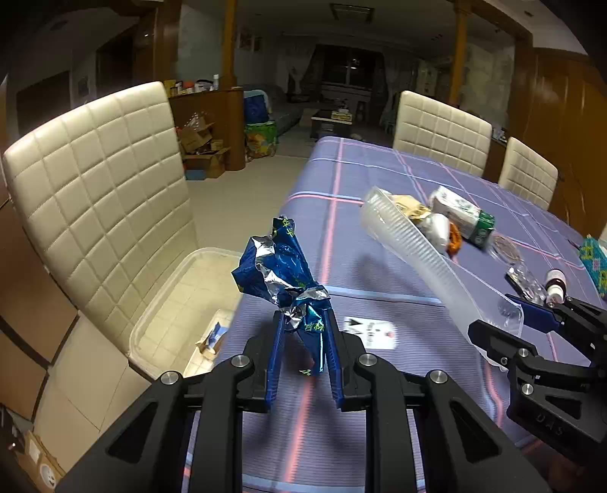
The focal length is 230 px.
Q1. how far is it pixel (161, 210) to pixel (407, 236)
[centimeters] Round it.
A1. About 50 cm

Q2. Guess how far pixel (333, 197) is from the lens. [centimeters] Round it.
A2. About 32 cm

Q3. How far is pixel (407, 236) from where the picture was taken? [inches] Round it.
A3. About 6 in

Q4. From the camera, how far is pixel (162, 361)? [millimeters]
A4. About 397 mm

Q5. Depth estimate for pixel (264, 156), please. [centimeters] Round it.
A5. About 251 cm

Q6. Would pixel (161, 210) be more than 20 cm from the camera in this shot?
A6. Yes

